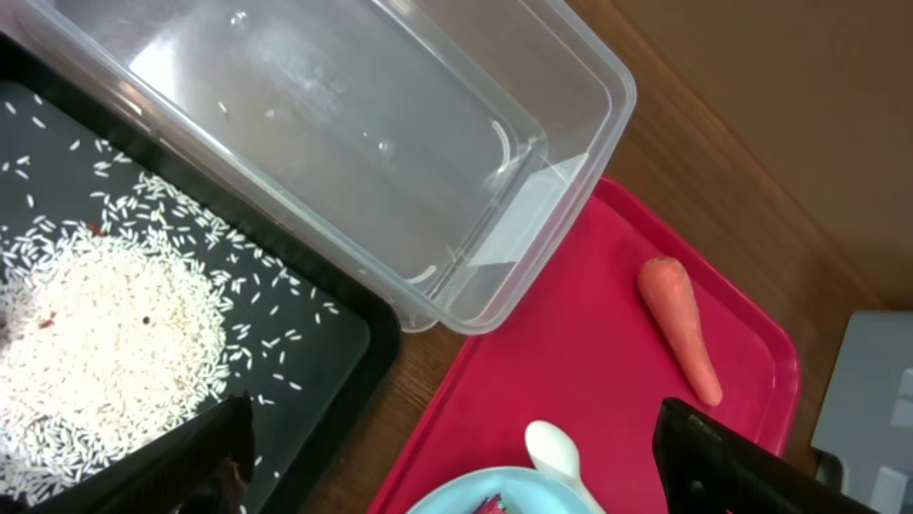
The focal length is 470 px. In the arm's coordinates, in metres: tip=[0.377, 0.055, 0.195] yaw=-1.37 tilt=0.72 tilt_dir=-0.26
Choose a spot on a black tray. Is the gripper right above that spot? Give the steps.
Black tray: at (340, 359)
Going straight down, the gripper lands at: (333, 366)
Error right in the image ~ 0.004 m
Error up in the image ~ 0.004 m
Image right, in the arm's axes = (cos(yaw), sin(yaw)) = (cos(-1.37), sin(-1.37)) = (0.199, -0.980)
Image up, in the arm's axes = (-sin(yaw), cos(yaw)) = (0.980, 0.199)
Move = error right * image right + error up * image up = 0.004 * (0.199, -0.980) + 0.004 * (0.980, 0.199) = (0.005, -0.003) m
Target = tip + move = (0.377, 0.055) + (0.005, -0.003) = (0.382, 0.052) m
Distance to move = sqrt(0.005**2 + (-0.003)**2) = 0.006 m
Lined up (within 0.02 m)? 0.006 < 0.02, so yes
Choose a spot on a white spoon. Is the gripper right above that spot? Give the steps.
White spoon: at (549, 444)
Going straight down, the gripper lands at: (333, 366)
Error right in the image ~ 0.148 m
Error up in the image ~ -0.054 m
Image right, in the arm's axes = (cos(yaw), sin(yaw)) = (cos(-1.37), sin(-1.37)) = (0.199, -0.980)
Image up, in the arm's axes = (-sin(yaw), cos(yaw)) = (0.980, 0.199)
Move = error right * image right + error up * image up = 0.148 * (0.199, -0.980) + (-0.054) * (0.980, 0.199) = (-0.023, -0.156) m
Target = tip + move = (0.377, 0.055) + (-0.023, -0.156) = (0.354, -0.101) m
Distance to move = sqrt((-0.023)**2 + (-0.156)**2) = 0.158 m
Lined up (within 0.02 m)? 0.158 >= 0.02, so no
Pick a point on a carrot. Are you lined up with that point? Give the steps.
Carrot: at (664, 283)
Going straight down, the gripper lands at: (333, 366)
Error right in the image ~ 0.235 m
Error up in the image ~ 0.060 m
Image right, in the arm's axes = (cos(yaw), sin(yaw)) = (cos(-1.37), sin(-1.37)) = (0.199, -0.980)
Image up, in the arm's axes = (-sin(yaw), cos(yaw)) = (0.980, 0.199)
Move = error right * image right + error up * image up = 0.235 * (0.199, -0.980) + 0.060 * (0.980, 0.199) = (0.106, -0.218) m
Target = tip + move = (0.377, 0.055) + (0.106, -0.218) = (0.483, -0.163) m
Distance to move = sqrt(0.106**2 + (-0.218)**2) = 0.242 m
Lined up (within 0.02 m)? 0.242 >= 0.02, so no
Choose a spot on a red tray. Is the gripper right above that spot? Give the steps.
Red tray: at (575, 369)
Going straight down, the gripper lands at: (333, 366)
Error right in the image ~ 0.177 m
Error up in the image ~ -0.003 m
Image right, in the arm's axes = (cos(yaw), sin(yaw)) = (cos(-1.37), sin(-1.37)) = (0.199, -0.980)
Image up, in the arm's axes = (-sin(yaw), cos(yaw)) = (0.980, 0.199)
Move = error right * image right + error up * image up = 0.177 * (0.199, -0.980) + (-0.003) * (0.980, 0.199) = (0.032, -0.174) m
Target = tip + move = (0.377, 0.055) + (0.032, -0.174) = (0.409, -0.119) m
Distance to move = sqrt(0.032**2 + (-0.174)**2) = 0.177 m
Lined up (within 0.02 m)? 0.177 >= 0.02, so no
